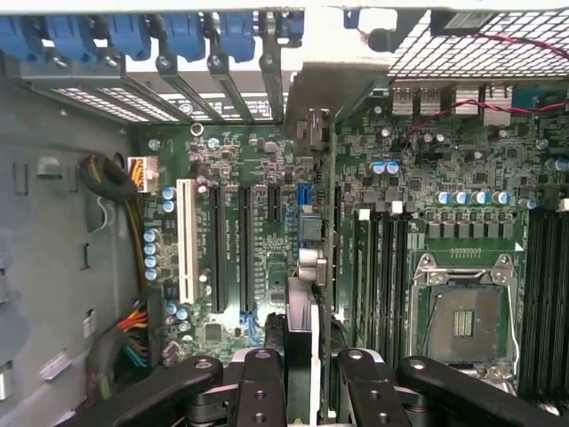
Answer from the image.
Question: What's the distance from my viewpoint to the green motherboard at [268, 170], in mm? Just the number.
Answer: 246

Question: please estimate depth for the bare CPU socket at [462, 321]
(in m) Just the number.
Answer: 0.252

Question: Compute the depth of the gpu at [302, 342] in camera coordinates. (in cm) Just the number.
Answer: 11.6

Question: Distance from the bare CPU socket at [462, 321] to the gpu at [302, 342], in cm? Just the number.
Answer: 18.7

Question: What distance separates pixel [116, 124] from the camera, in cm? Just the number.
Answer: 22.6

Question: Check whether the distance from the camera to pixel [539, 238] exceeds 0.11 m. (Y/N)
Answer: Y

